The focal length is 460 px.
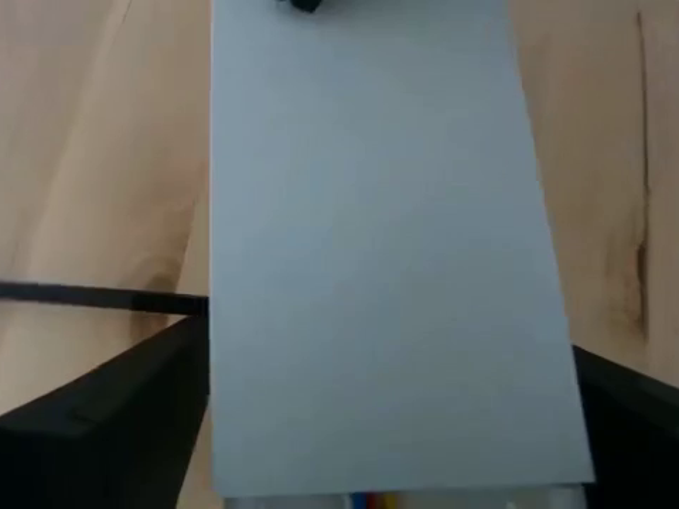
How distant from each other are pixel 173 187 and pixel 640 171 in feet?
0.404

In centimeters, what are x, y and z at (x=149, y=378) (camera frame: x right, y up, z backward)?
(-3.0, -2.0, -7.1)

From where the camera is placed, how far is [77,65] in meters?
0.137

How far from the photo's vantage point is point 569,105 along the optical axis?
0.128m

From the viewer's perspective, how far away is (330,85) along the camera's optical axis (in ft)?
0.264

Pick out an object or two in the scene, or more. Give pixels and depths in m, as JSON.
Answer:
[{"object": "white duct", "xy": [381, 255], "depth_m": 0.073}]

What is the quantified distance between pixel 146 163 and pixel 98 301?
1.62 inches

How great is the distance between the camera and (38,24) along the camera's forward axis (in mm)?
142

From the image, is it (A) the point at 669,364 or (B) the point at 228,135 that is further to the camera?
(A) the point at 669,364

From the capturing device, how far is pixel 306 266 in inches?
2.87

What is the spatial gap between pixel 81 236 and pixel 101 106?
41 mm

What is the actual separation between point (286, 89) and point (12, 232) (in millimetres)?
99

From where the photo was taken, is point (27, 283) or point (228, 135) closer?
point (228, 135)

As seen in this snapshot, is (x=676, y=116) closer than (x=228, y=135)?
No

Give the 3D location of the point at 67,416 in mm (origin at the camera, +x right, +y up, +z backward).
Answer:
(-35, -21, -57)

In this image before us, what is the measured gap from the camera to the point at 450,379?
0.069 metres

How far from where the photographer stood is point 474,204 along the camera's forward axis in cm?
7.6

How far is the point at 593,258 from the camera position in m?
0.117
